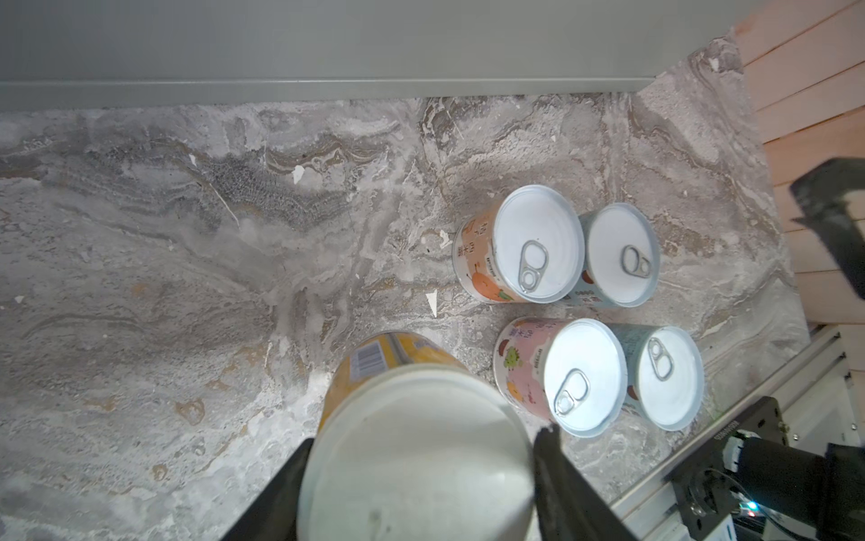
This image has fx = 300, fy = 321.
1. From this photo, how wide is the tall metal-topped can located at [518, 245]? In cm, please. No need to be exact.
It measures about 9 centimeters.
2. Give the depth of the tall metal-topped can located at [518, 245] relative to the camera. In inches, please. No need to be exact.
Depth: 8 inches.
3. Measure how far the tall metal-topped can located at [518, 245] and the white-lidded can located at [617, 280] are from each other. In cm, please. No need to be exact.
They're about 9 centimeters apart.
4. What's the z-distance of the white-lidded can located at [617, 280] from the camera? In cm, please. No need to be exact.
The camera is 23 centimeters from the white-lidded can located at [617, 280].
